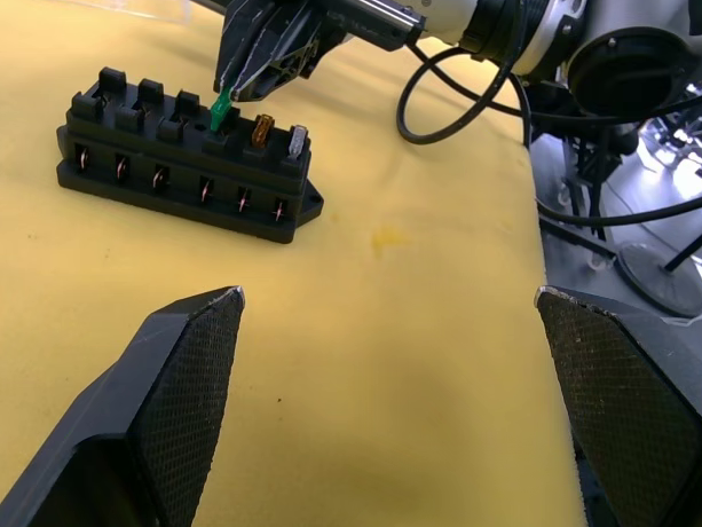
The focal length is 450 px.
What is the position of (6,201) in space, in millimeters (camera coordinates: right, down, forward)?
(-130, -23, 167)

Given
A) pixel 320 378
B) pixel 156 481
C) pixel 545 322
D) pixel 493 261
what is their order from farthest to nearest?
pixel 493 261
pixel 320 378
pixel 545 322
pixel 156 481

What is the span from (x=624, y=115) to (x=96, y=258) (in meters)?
0.30

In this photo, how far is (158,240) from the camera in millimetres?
177

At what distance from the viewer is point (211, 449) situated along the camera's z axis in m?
0.08

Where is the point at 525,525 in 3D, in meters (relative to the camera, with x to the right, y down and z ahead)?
(0.055, 0.083, 0.142)

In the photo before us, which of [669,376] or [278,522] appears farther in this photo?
[278,522]

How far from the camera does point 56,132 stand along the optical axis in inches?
7.25

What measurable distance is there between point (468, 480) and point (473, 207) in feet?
0.54

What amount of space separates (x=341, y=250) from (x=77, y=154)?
4.52 inches

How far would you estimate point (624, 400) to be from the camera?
72mm

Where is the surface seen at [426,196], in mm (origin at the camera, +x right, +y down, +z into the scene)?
(43, -38, 260)

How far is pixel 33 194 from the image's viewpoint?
17.3 centimetres

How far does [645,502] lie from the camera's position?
0.07 metres

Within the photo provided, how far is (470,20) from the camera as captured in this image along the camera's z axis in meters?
0.27

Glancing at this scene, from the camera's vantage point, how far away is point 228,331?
95 mm

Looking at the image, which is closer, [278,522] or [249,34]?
[278,522]

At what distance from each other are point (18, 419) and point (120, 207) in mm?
91

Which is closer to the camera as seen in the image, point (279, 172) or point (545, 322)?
point (545, 322)

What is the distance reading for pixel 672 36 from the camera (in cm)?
24.3

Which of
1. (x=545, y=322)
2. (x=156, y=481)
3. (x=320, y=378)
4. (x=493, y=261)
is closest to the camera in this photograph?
(x=156, y=481)

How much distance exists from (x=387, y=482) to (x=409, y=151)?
208 millimetres

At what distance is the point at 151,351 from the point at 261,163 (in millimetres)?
126
